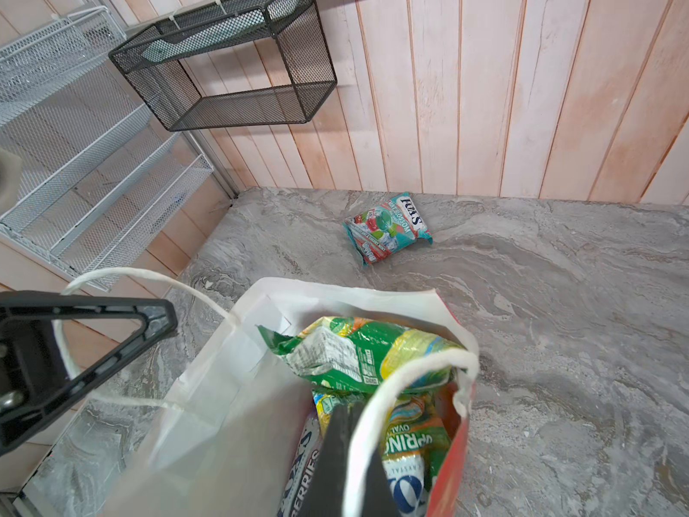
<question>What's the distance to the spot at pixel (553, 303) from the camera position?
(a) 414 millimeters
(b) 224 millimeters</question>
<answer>(a)</answer>
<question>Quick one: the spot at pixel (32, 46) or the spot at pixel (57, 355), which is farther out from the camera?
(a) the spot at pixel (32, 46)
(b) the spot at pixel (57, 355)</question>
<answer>(a)</answer>
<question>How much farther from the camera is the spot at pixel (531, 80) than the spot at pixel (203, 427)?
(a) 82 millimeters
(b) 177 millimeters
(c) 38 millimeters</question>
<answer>(b)</answer>
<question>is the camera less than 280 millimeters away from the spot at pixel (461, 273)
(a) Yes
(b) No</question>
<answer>(b)</answer>
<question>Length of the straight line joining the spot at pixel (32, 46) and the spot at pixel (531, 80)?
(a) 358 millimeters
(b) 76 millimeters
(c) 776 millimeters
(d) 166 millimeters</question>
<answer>(c)</answer>
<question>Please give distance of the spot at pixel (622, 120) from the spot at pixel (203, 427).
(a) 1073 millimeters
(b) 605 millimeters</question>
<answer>(b)</answer>
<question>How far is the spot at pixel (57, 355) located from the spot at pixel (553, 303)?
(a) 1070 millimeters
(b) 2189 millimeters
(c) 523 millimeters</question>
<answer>(c)</answer>
